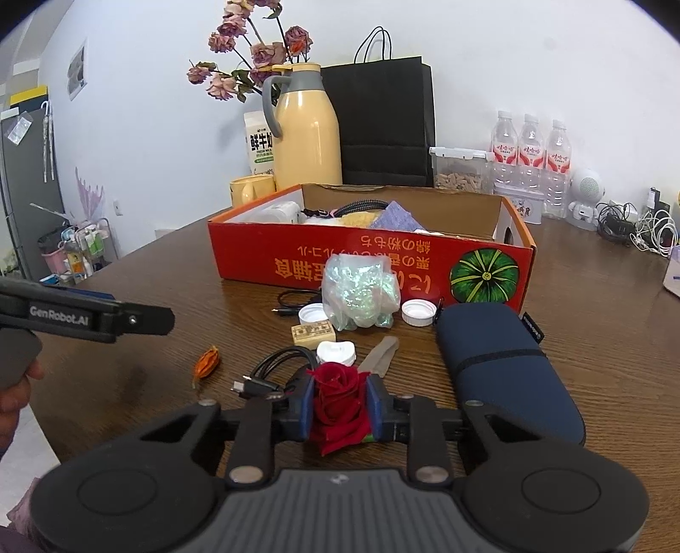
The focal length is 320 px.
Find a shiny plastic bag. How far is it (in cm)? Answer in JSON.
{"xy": [361, 293], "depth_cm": 22.6}
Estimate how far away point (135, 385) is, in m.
0.208
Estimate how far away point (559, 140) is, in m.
0.485
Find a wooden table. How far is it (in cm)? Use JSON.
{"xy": [595, 332], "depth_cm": 22.9}
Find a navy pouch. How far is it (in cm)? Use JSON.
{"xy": [502, 362], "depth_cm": 17.0}
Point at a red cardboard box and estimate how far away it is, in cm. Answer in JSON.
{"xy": [340, 240], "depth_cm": 27.0}
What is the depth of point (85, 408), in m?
0.184
